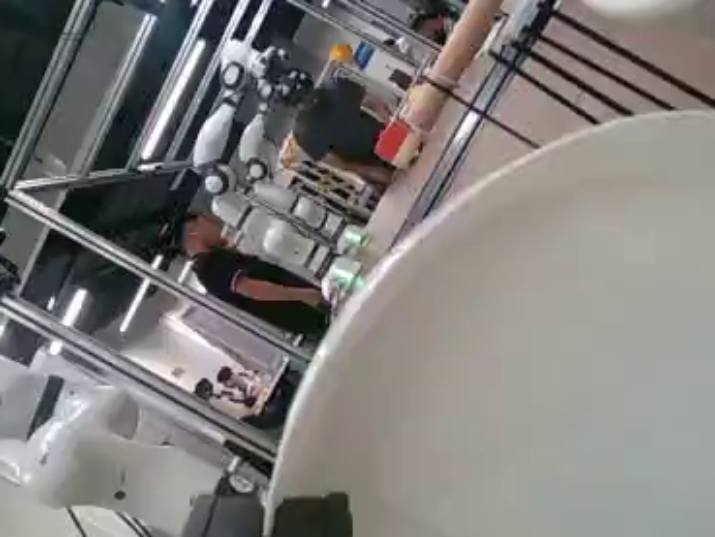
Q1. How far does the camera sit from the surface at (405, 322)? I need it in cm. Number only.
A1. 15

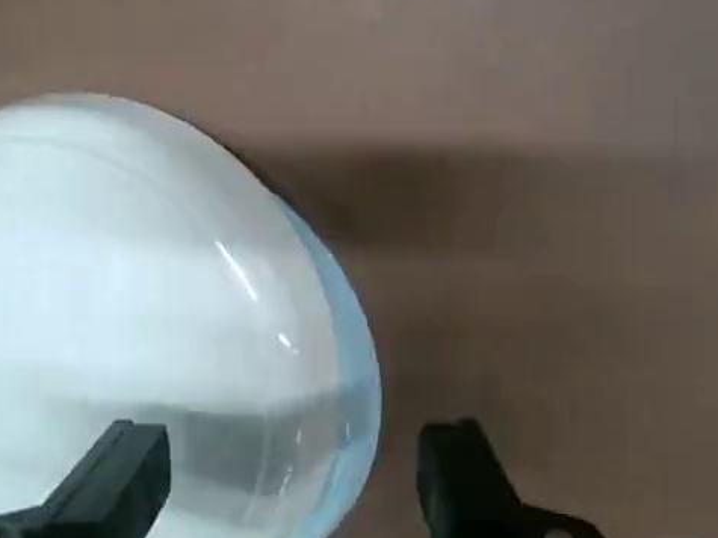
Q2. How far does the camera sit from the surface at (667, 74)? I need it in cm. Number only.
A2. 17

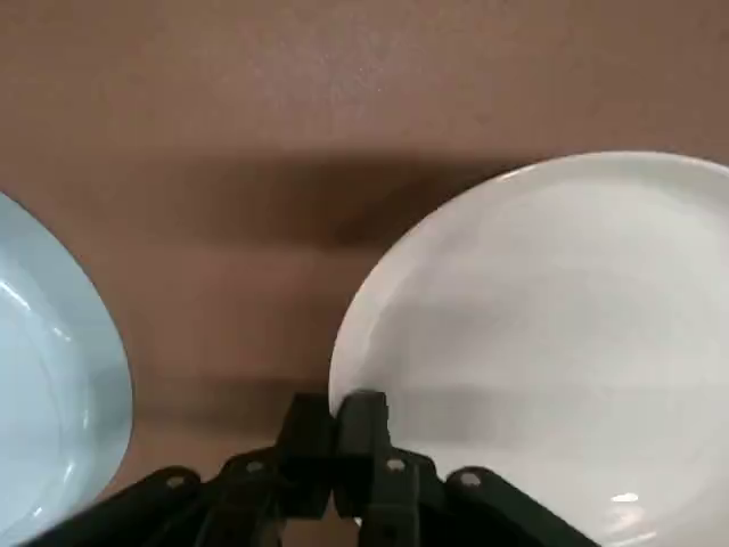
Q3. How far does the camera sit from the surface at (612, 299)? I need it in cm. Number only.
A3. 15

